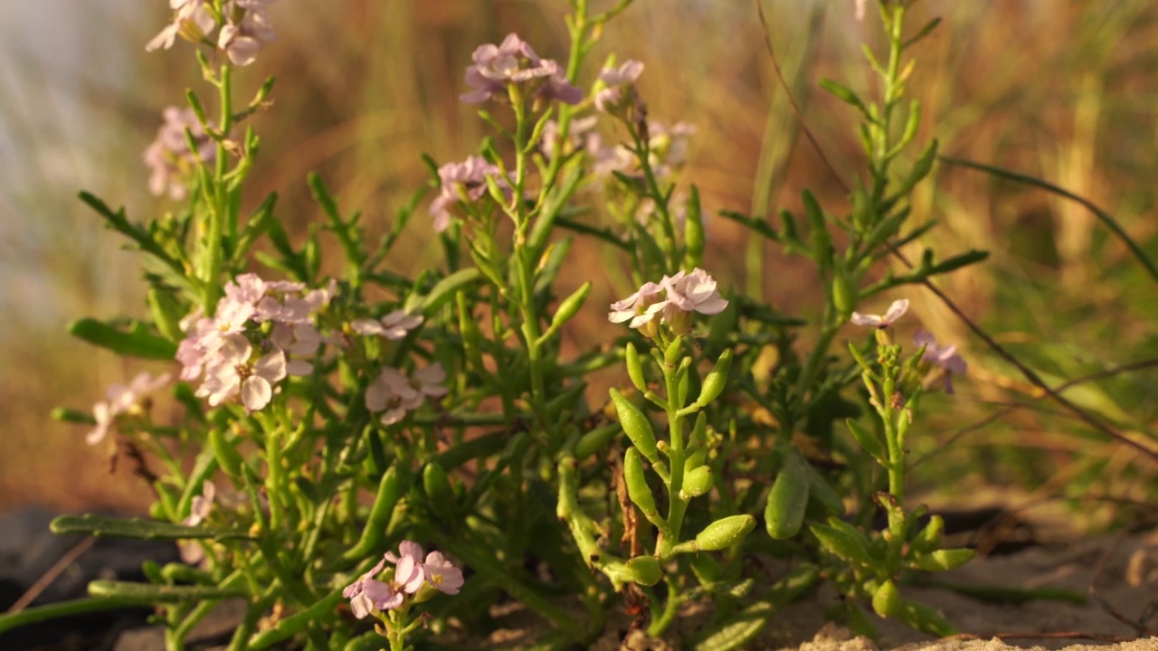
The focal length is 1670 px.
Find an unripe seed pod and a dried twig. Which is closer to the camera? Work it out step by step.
Unripe seed pod: at (636, 427), depth ≈ 32.0 cm
Dried twig: at (52, 573), depth ≈ 44.5 cm
Compare the depths: 32.0 < 44.5
Closer: unripe seed pod
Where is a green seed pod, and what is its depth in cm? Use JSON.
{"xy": [376, 518], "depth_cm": 36.1}
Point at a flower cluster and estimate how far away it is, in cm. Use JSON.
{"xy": [251, 340], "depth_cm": 34.2}
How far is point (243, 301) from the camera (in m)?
0.34
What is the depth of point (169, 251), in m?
0.40
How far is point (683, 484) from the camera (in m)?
0.32
